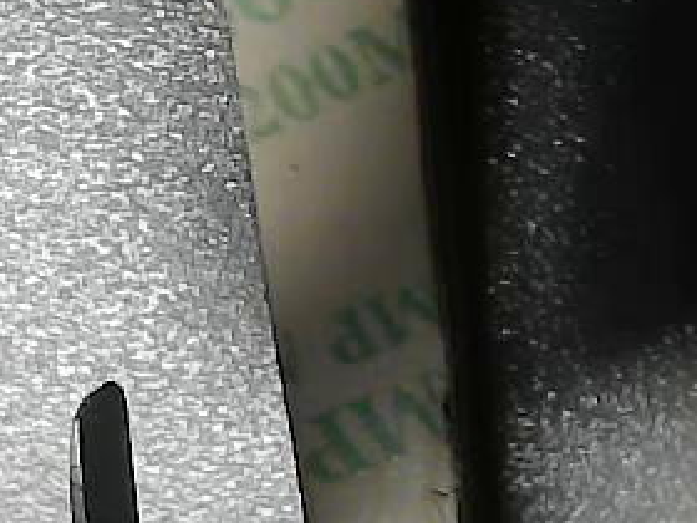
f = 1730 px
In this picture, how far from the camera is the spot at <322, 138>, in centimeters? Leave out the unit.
10.5

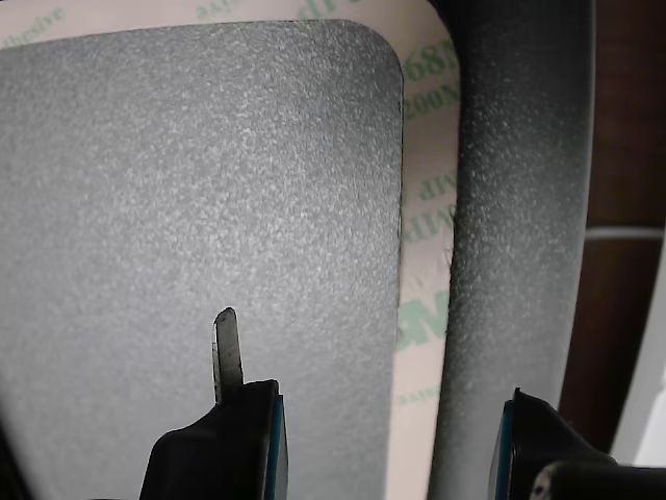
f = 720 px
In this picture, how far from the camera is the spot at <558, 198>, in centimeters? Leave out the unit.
16.5

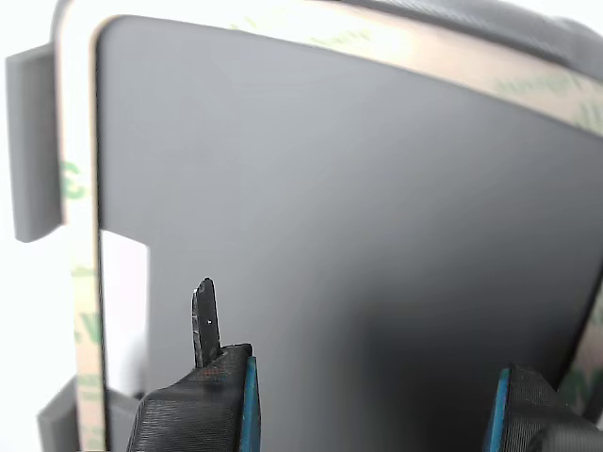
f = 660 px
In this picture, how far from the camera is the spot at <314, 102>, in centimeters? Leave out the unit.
15.8

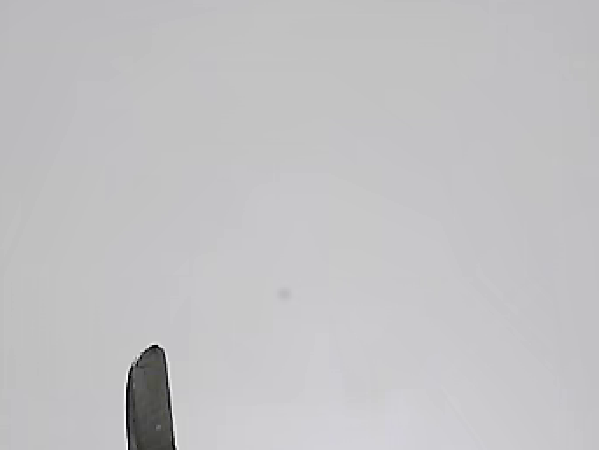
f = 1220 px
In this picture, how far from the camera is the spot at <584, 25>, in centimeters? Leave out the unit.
34.0

